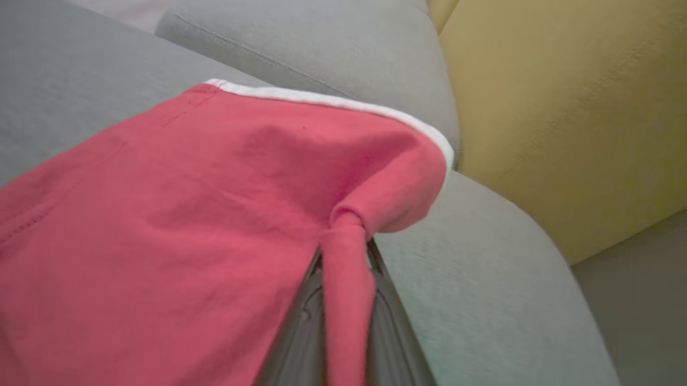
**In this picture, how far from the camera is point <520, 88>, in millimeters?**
418 millimeters

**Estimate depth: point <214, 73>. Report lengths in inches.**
9.9 inches

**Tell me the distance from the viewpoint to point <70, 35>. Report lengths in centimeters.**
20.2 centimeters

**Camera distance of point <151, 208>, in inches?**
4.6 inches

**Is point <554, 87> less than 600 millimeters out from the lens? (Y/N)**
Y

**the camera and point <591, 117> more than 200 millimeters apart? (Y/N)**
Y

